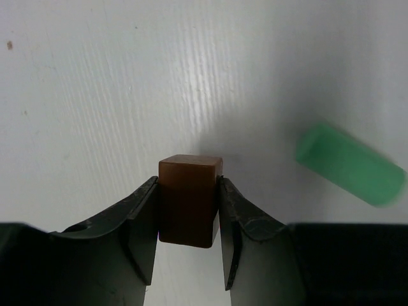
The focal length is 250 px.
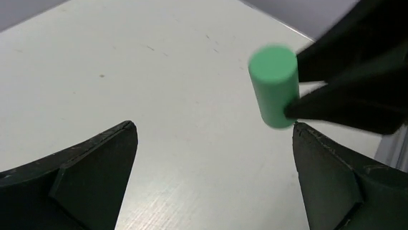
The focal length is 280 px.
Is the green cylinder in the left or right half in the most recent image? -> right
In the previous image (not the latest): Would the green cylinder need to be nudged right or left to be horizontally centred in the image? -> left
